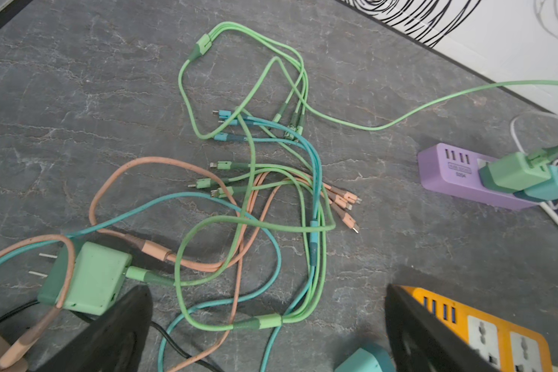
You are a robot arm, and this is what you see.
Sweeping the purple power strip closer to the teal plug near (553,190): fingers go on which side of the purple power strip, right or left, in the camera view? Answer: left
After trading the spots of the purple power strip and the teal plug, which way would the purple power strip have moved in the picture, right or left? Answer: right
